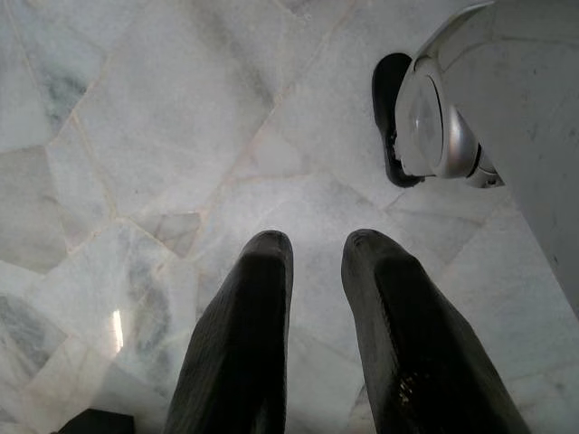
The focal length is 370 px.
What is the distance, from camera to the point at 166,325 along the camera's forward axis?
0.77 m

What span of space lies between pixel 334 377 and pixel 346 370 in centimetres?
3.0

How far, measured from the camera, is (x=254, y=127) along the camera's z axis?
622 mm

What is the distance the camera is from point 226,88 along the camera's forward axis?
0.61 meters

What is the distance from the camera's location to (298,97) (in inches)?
23.54

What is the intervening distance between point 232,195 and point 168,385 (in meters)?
0.48

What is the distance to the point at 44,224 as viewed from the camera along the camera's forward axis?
0.76m

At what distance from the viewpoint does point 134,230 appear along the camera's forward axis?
2.362 ft

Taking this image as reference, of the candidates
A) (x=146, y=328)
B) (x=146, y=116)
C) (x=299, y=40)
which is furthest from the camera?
(x=146, y=328)

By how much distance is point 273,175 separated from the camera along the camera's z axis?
25.15 inches

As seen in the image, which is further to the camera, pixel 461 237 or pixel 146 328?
pixel 146 328

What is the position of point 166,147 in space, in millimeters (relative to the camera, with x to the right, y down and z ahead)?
(-226, -122, 659)

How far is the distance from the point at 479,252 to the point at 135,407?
828mm

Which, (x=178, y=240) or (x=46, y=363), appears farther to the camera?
(x=46, y=363)

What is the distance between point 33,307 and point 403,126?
90.4cm

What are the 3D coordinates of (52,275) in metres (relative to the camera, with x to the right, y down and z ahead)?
(-0.520, 0.129, 0.794)

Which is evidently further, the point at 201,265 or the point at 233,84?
the point at 201,265

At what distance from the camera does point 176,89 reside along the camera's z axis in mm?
628

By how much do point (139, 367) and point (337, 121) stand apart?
684mm

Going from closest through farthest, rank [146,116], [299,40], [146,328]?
[299,40]
[146,116]
[146,328]

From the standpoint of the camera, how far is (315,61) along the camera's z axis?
0.58 m

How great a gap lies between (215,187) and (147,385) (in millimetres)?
509

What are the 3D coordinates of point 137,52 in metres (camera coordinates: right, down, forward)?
(-0.262, -0.278, 0.622)
